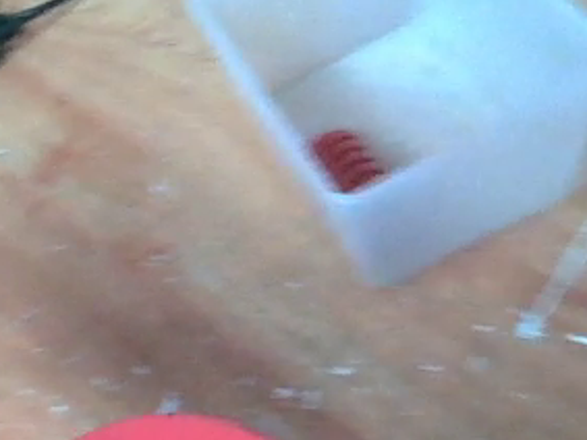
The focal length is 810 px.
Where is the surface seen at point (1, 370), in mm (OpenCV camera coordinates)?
(-130, 67, 342)

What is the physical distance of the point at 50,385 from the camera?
0.332 metres

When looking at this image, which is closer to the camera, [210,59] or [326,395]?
[326,395]

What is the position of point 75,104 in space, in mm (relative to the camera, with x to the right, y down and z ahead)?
(-120, -64, 440)

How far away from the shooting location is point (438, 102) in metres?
0.383

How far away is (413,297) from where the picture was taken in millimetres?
325

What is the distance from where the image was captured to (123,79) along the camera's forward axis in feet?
1.454

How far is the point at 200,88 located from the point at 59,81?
0.294 ft

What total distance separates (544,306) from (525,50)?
0.100m

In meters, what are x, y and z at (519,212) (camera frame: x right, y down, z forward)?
(0.087, -0.002, 0.333)

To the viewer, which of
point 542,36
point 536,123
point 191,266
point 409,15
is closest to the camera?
point 536,123

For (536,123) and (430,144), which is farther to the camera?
(430,144)

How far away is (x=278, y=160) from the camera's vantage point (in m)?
0.384

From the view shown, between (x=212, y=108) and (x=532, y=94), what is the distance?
152 mm

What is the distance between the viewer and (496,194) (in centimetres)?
31.2

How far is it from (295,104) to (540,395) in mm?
182

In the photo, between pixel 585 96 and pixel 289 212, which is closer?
pixel 585 96

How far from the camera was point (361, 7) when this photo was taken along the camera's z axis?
0.400m

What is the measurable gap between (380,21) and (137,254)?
16.4 cm

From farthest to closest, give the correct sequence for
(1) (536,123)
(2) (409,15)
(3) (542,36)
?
(2) (409,15) → (3) (542,36) → (1) (536,123)

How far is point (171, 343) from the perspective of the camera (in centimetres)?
33.4

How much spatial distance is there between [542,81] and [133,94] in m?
0.207

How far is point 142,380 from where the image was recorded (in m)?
0.325
